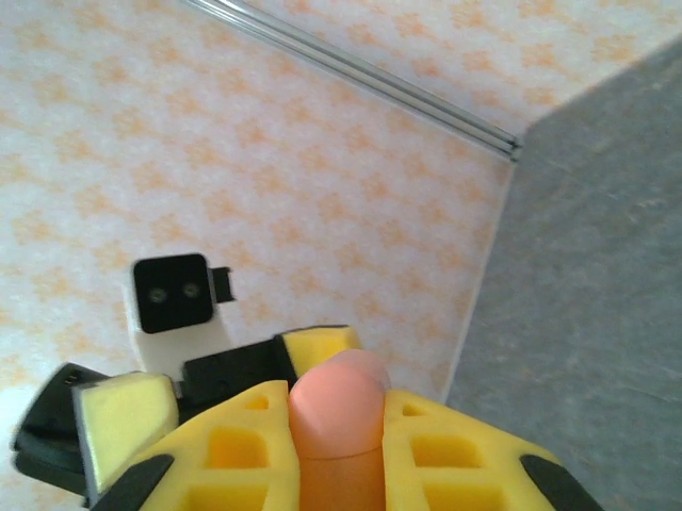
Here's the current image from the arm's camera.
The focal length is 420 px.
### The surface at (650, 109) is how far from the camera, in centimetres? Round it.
50 centimetres

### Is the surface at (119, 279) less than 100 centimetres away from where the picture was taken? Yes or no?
yes

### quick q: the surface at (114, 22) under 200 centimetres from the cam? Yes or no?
yes

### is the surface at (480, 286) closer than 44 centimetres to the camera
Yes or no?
no

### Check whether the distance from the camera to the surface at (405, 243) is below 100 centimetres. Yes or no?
yes

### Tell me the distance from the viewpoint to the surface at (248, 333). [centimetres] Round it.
71 centimetres

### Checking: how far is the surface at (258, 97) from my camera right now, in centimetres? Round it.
75 centimetres

